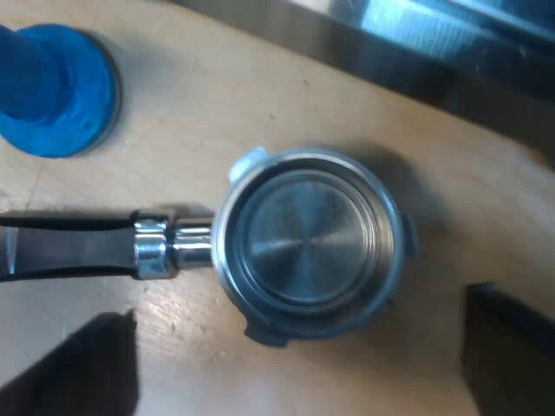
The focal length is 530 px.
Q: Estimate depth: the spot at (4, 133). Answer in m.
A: 0.200 metres
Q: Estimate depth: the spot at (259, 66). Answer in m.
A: 0.204 metres
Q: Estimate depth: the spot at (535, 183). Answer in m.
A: 0.196 metres
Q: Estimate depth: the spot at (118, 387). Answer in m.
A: 0.096 metres
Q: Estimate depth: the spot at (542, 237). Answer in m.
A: 0.196 metres
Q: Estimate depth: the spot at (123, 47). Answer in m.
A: 0.208 metres
